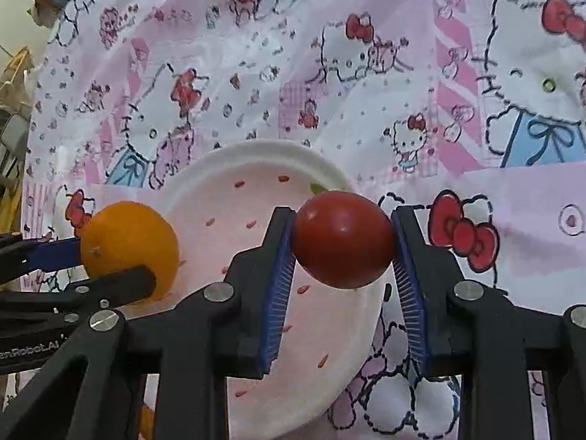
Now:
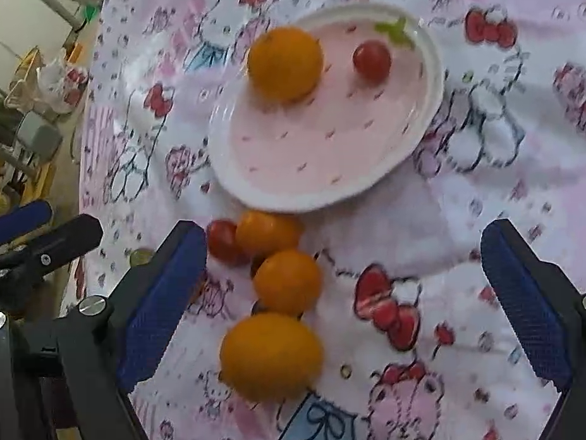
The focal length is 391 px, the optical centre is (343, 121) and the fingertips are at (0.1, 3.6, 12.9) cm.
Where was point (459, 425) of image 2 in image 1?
out of view
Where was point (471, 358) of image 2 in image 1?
out of view
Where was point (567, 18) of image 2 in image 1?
[581, 228]
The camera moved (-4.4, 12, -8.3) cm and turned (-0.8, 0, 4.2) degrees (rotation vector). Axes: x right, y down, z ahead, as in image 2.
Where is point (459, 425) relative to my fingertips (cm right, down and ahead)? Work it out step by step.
Match in image 1: out of view, so can't triangulate
Depth ≈ 14.9 cm
Right of the camera ≈ 6.0 cm
Down from the camera ≈ 15.7 cm
Offset = (right, down, depth) − fingertips = (6.0, 15.7, 14.9) − (0.1, 3.6, 12.9) = (5.9, 12.1, 2.0) cm
Between the fingers? no
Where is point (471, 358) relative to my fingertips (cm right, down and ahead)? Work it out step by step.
Match in image 1: out of view, so can't triangulate
Depth ≈ 17.0 cm
Right of the camera ≈ 6.8 cm
Down from the camera ≈ 12.5 cm
Offset = (right, down, depth) − fingertips = (6.8, 12.5, 17.0) − (0.1, 3.6, 12.9) = (6.7, 8.9, 4.1) cm
Between the fingers? no
